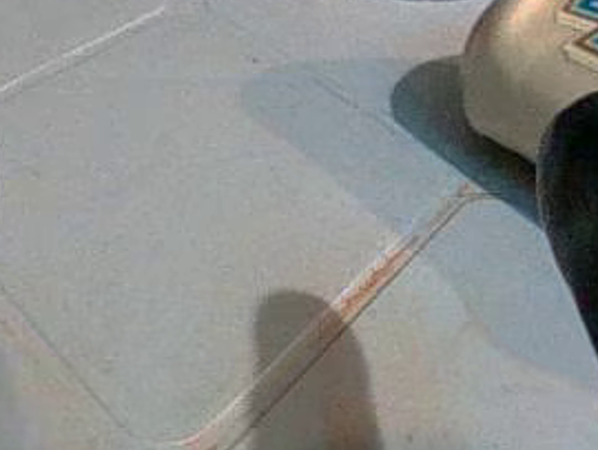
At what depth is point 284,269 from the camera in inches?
7.39

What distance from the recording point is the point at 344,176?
21.4 cm

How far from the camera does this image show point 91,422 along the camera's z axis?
0.15m

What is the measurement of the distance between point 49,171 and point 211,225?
42 mm

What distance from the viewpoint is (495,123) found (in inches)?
8.21

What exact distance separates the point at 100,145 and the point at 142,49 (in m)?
0.05

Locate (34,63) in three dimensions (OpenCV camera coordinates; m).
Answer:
(-0.074, -0.045, 0.243)

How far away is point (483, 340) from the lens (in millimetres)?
178

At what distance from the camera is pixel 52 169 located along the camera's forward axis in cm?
20.6

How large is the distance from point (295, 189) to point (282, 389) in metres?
0.06

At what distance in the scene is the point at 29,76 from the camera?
0.24 m

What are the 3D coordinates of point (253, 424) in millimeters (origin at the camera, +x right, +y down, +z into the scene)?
(-8, 34, 158)

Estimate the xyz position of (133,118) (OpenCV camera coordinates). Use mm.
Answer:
(-42, -27, 225)

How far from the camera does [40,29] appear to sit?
25.8 centimetres

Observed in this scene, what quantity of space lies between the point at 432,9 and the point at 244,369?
16.1cm

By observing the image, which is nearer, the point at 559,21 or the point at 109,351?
the point at 109,351

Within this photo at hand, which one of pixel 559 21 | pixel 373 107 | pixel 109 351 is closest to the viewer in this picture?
pixel 109 351

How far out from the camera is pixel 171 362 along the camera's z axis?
16.6cm

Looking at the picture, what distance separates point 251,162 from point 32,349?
72 mm

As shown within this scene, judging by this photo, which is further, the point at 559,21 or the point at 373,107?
the point at 373,107

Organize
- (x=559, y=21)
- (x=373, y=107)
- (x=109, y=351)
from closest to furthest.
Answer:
1. (x=109, y=351)
2. (x=559, y=21)
3. (x=373, y=107)

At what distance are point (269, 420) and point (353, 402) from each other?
1.5 centimetres
